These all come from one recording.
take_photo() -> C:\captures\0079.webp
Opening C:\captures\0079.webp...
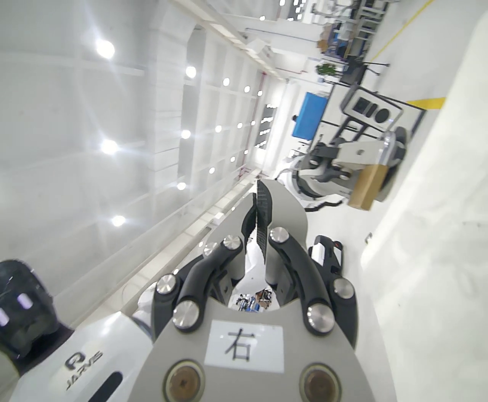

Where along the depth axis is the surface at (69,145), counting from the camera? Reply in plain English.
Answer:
The distance between the camera and the surface at (69,145) comes out to 2.85 metres.
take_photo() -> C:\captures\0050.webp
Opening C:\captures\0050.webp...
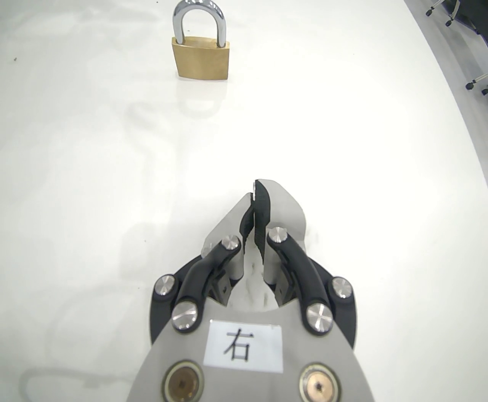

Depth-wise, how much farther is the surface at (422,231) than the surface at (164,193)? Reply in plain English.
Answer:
Along the optical axis, the surface at (422,231) is offset behind the surface at (164,193) by 0.03 metres.
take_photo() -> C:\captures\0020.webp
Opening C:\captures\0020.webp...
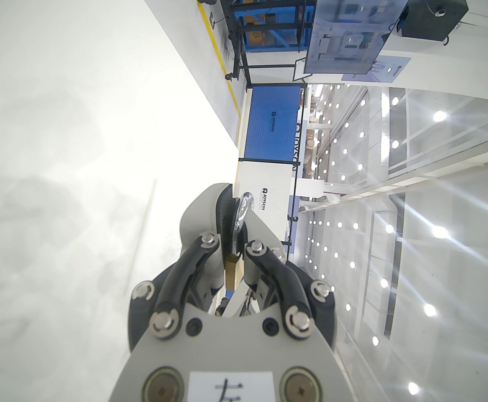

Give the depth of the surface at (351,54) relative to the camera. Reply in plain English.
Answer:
Looking through the camera, the surface at (351,54) is about 2.12 metres away.
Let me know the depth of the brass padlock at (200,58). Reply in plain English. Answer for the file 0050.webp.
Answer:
The scene depth at the brass padlock at (200,58) is 0.15 metres.
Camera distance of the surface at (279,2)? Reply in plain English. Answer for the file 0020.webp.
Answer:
The surface at (279,2) appears at a camera distance of 1.70 metres.
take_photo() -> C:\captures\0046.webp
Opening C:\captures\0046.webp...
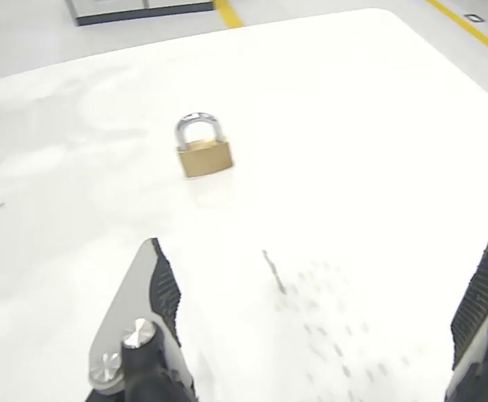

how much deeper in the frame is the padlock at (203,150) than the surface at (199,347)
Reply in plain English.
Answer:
Along the depth axis, the padlock at (203,150) lies beyond the surface at (199,347) by 0.07 metres.
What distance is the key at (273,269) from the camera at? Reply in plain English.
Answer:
Relative to the camera, the key at (273,269) sits at a depth of 0.25 metres.
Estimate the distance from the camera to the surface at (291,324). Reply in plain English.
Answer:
The camera is separated from the surface at (291,324) by 0.22 metres.
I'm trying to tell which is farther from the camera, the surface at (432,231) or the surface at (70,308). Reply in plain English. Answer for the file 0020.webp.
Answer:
Of the surface at (432,231) and the surface at (70,308), the one sitting further away is the surface at (432,231).
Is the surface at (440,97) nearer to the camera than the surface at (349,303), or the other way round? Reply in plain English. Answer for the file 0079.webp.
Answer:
Comparing the surface at (349,303) and the surface at (440,97), the smaller distance from the camera belongs to the surface at (349,303).
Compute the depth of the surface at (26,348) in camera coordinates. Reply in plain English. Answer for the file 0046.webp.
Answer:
The distance between the camera and the surface at (26,348) comes out to 0.24 metres.
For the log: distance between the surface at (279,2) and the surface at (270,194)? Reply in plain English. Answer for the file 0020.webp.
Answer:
In the real scene, the surface at (279,2) and the surface at (270,194) are separated by 2.46 metres, point to point.
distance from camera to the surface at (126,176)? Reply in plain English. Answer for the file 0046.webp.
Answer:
The estimated depth of the surface at (126,176) from the camera is 0.33 metres.
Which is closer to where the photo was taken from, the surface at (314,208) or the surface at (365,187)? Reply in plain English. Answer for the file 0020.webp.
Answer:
Depth-wise, of the surface at (314,208) and the surface at (365,187), the nearer is the surface at (365,187).
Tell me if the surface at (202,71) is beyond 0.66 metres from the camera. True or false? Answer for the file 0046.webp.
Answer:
false
